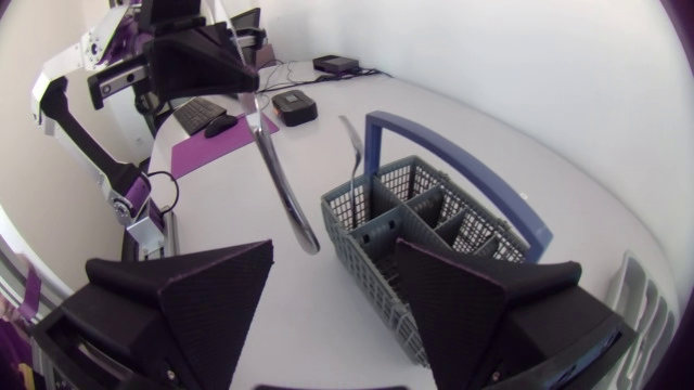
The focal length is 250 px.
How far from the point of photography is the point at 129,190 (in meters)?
0.316

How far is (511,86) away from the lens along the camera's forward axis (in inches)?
21.19

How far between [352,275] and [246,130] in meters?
0.574

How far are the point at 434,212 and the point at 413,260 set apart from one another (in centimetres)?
24.6

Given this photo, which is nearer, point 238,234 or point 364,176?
point 364,176

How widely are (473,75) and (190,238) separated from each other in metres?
0.877

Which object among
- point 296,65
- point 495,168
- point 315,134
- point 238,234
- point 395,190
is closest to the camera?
point 395,190

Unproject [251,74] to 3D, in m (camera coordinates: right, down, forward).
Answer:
(-0.048, -0.060, 0.122)

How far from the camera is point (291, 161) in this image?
562mm

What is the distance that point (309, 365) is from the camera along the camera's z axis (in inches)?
9.43

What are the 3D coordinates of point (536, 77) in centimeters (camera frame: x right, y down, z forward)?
(53.3, -28.2, 45.3)

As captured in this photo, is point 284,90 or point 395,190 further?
point 284,90

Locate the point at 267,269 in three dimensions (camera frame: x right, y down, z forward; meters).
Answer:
(-0.030, 0.038, 0.100)

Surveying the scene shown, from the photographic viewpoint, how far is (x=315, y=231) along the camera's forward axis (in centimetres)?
40.3

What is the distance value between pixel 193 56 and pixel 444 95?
0.831 metres

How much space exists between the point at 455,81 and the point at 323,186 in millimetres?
595

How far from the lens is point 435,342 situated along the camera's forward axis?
0.067 metres

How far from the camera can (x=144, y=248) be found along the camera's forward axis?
34.4 cm

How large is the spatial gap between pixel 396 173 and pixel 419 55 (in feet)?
2.216

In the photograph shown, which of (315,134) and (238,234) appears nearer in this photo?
(238,234)

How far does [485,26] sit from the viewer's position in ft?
1.673

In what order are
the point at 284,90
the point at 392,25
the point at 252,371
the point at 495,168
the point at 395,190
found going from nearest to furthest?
the point at 252,371, the point at 395,190, the point at 495,168, the point at 392,25, the point at 284,90

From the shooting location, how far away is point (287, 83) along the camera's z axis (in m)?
1.044
